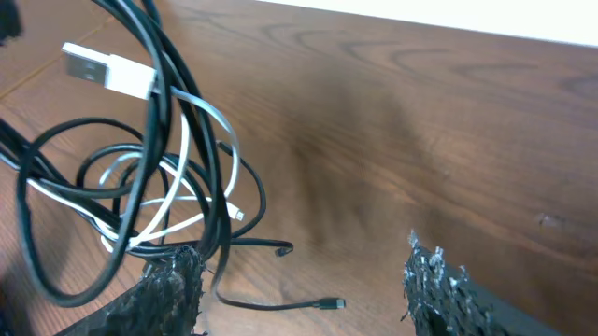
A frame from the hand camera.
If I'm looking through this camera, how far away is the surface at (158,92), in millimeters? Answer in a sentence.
I'd estimate 112 mm.
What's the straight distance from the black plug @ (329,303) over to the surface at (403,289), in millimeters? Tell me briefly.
77 mm
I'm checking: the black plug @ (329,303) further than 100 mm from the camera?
yes
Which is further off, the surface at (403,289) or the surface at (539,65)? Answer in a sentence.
The farther one is the surface at (539,65).
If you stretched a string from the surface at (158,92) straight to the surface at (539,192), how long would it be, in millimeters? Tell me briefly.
About 394 mm.
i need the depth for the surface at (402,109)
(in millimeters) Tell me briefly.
Around 443 mm.
